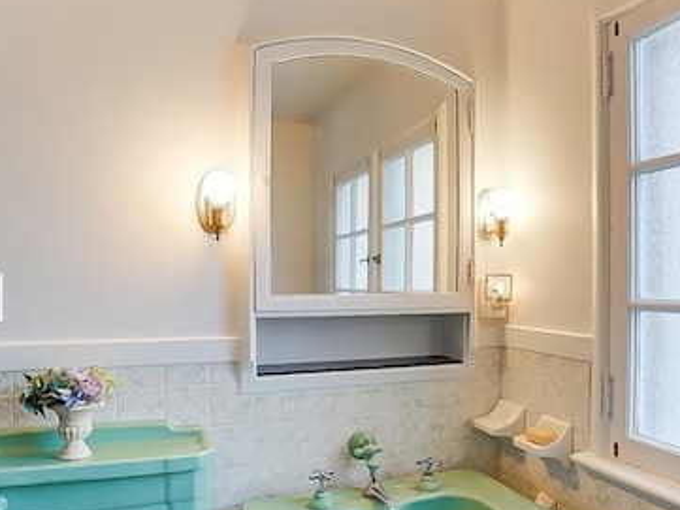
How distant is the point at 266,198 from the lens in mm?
1512

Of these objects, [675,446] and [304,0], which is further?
[304,0]

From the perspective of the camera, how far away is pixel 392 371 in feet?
5.21

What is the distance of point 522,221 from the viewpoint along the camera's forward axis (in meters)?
1.63

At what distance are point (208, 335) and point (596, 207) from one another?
3.34 feet

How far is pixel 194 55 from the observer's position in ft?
4.95

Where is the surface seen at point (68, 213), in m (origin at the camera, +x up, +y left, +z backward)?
(0.09, 0.64, -1.41)

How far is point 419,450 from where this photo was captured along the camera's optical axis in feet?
5.31

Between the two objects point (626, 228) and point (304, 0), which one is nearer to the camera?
point (626, 228)

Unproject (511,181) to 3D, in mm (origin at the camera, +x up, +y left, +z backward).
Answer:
(221, -526, -1702)

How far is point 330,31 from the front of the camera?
1611 millimetres

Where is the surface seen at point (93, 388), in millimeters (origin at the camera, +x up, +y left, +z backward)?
(-292, 528, -1252)

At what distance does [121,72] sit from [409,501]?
4.28 ft

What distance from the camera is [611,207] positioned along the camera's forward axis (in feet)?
4.29

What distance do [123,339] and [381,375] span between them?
0.68 m

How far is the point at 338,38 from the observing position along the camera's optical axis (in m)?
1.59

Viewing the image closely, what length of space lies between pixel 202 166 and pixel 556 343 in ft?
3.39

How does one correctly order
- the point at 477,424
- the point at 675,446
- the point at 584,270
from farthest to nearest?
the point at 477,424, the point at 584,270, the point at 675,446

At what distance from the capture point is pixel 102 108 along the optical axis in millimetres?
1440

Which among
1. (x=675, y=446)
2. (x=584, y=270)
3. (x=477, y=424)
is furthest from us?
(x=477, y=424)

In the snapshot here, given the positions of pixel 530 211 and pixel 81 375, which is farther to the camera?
pixel 530 211

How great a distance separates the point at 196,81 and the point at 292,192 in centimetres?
37

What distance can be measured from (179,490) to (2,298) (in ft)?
1.96
